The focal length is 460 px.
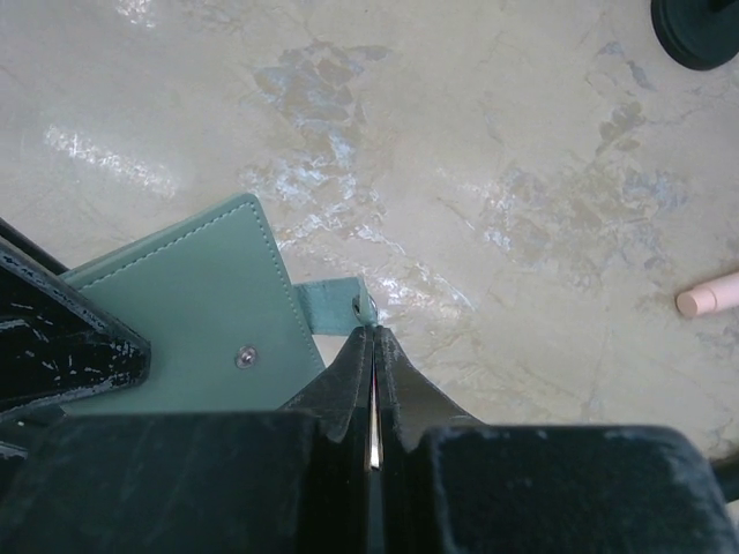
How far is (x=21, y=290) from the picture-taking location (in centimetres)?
9.9

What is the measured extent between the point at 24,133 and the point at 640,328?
554mm

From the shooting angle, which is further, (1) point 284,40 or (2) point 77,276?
(1) point 284,40

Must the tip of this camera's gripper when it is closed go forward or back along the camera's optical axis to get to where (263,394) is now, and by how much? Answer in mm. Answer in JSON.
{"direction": "forward", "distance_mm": 22}

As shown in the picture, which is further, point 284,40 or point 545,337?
point 545,337

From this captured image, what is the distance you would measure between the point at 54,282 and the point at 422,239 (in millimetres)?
315

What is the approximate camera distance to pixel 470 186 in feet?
1.336

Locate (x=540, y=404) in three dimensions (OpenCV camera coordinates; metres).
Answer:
(0.152, 0.113, 0.423)

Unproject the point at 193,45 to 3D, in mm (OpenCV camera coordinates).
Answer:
(-146, -188, 354)

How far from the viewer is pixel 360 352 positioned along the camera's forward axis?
0.381ft

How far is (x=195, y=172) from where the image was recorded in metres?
0.353

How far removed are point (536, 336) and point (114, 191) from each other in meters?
0.375

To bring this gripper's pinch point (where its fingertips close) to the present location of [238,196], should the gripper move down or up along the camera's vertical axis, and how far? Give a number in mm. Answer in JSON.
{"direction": "up", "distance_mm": 45}

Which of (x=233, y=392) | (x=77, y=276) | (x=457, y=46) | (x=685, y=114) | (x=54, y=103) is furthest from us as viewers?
(x=685, y=114)

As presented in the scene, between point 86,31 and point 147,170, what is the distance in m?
0.110

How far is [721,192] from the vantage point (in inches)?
18.66

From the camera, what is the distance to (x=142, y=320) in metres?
0.131

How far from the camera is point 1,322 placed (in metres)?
0.100

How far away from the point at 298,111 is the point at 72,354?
304 mm

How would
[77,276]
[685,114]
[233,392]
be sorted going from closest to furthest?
[77,276]
[233,392]
[685,114]

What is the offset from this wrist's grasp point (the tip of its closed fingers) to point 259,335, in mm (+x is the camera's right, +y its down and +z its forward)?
(-42, 1, 14)

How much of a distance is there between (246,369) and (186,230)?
0.185 feet

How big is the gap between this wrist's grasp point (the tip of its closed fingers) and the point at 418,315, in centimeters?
24.9

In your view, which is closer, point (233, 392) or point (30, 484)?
point (30, 484)

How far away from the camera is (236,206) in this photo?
143 mm

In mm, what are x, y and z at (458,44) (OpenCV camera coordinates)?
(72, -216, 406)

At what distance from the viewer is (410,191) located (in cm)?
39.4
